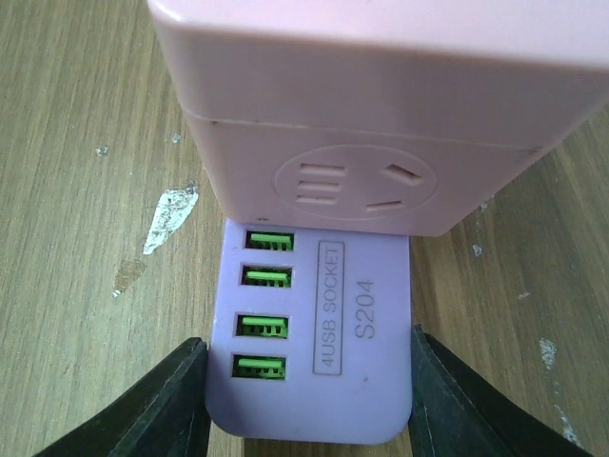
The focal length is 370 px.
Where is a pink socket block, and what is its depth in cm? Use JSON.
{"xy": [382, 116], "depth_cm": 5.1}
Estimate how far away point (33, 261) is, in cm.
12.7
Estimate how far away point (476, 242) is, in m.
0.13
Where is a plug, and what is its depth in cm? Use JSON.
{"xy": [309, 356], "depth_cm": 8.8}
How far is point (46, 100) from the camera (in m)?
0.15
